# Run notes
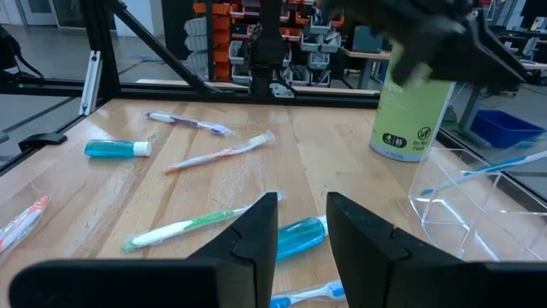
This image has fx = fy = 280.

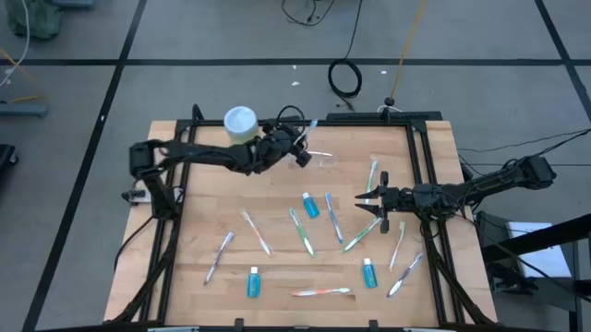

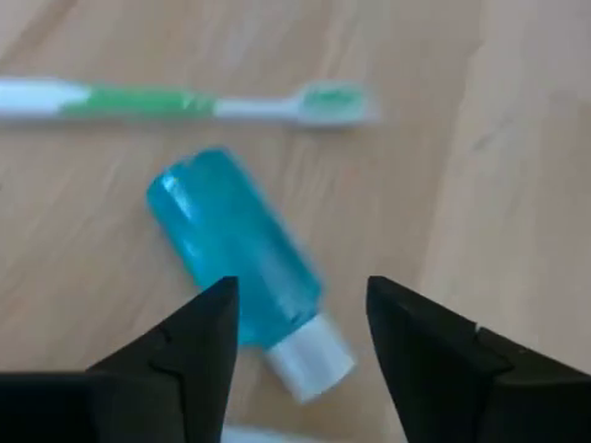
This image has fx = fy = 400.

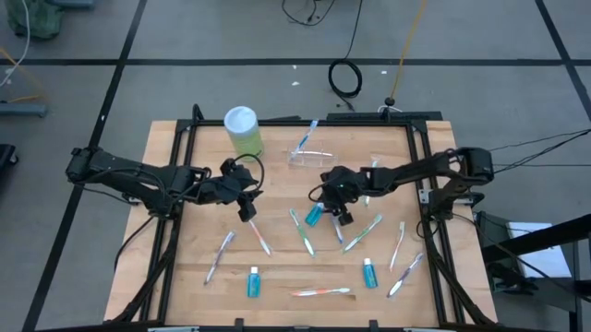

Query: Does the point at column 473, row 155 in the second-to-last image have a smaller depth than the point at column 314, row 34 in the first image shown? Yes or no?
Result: yes
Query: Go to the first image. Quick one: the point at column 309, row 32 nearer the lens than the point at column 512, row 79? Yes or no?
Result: no
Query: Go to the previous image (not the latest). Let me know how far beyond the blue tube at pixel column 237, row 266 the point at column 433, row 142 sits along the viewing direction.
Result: 0.06 metres
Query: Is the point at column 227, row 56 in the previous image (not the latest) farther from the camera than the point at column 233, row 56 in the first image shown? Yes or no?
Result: no
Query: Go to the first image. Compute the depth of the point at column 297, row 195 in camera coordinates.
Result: 0.38 metres
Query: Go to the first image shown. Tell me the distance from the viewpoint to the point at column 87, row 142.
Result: 0.46 metres
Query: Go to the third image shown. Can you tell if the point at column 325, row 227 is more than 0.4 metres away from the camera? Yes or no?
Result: no
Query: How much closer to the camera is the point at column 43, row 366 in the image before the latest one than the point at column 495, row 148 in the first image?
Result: 2.50 metres
